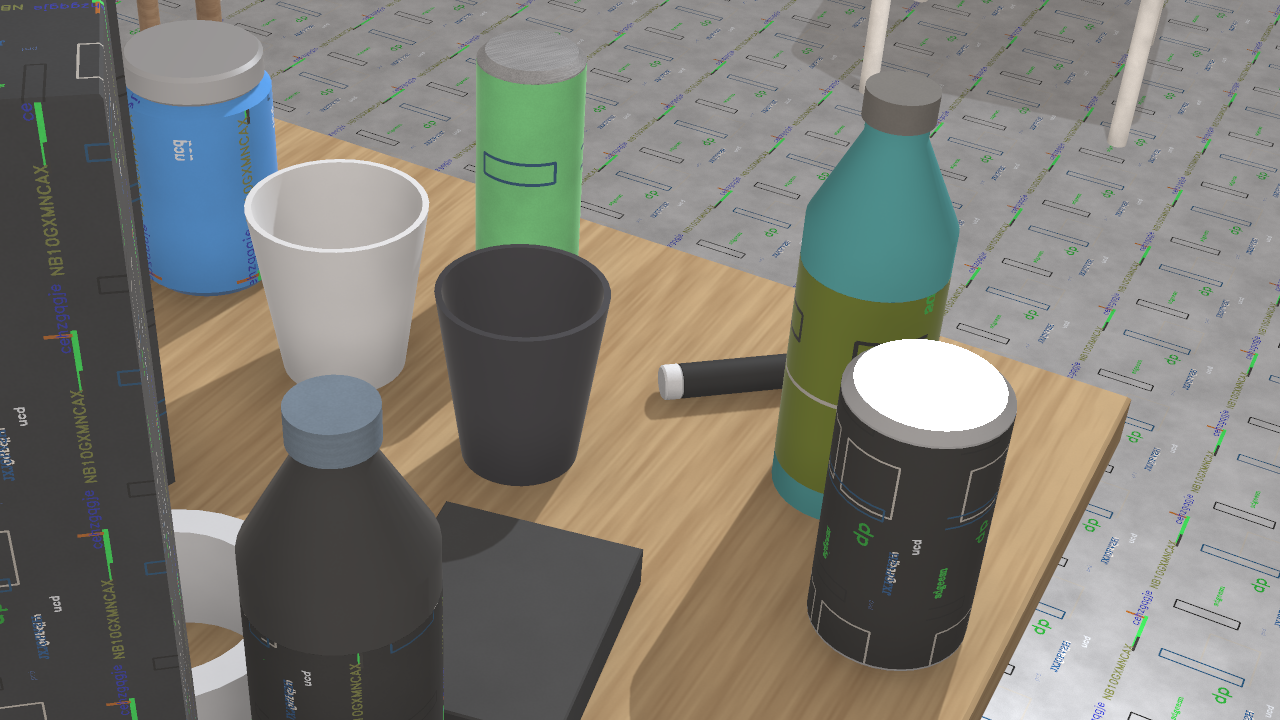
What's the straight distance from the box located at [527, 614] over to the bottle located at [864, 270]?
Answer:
19 centimetres.
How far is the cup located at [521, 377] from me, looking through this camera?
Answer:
74 centimetres.
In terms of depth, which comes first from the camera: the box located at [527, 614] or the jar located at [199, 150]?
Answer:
The box.
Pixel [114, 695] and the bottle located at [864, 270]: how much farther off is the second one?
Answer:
23 centimetres.
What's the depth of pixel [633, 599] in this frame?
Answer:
73 centimetres.
